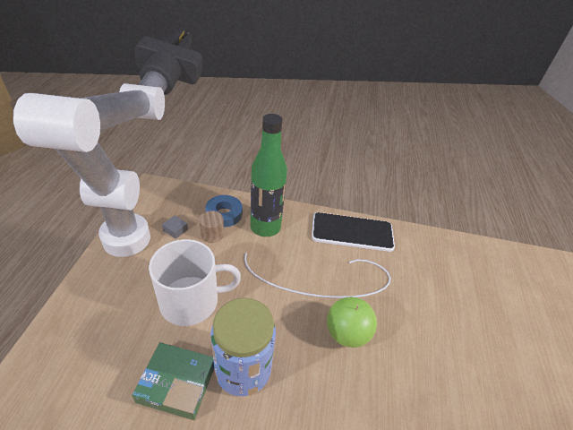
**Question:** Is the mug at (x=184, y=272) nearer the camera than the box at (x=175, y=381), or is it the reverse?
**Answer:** box

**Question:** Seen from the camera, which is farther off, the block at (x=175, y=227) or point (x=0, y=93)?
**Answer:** point (x=0, y=93)

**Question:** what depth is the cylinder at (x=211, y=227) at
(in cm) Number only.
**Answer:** 66.5

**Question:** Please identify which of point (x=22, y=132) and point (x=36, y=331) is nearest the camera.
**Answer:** point (x=22, y=132)

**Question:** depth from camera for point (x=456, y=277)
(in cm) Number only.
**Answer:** 68.3

